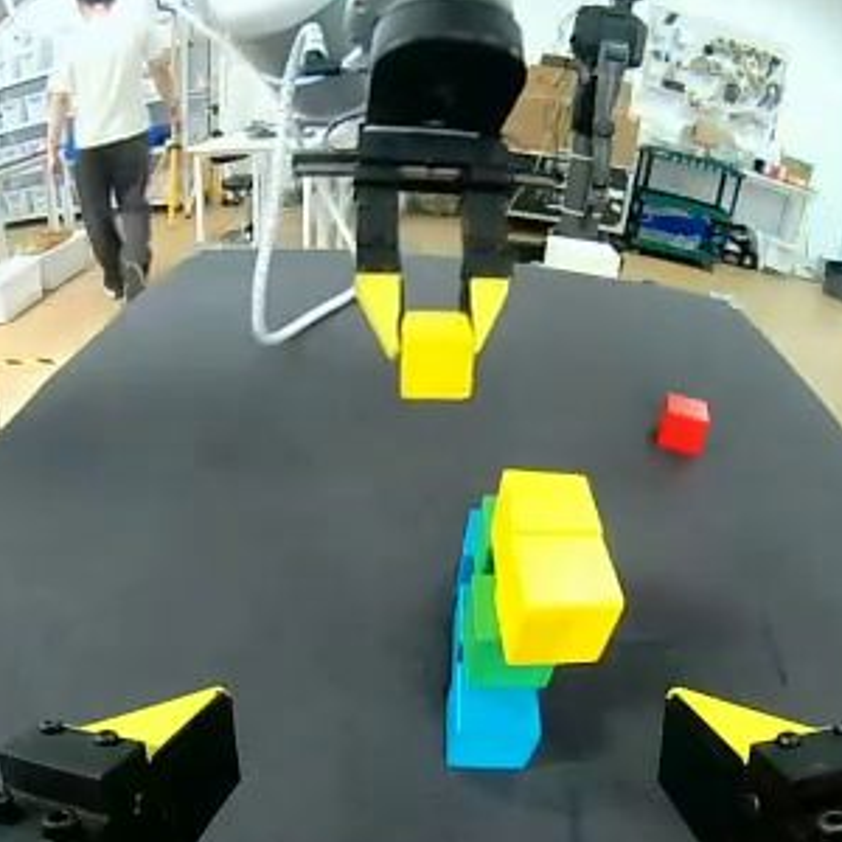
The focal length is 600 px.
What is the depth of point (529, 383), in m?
0.441
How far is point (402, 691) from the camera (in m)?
0.230
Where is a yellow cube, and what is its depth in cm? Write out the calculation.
Position in the image: (436, 335)
Edge pixels: (436, 312), (436, 399)
Size in pixels = 399 - 312 = 87 px
Physical size: about 3.9 cm
Depth = focal length * physical size / size in pixels = 600 * 3.9 / 87 = 26.9 cm
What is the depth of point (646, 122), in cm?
356.4
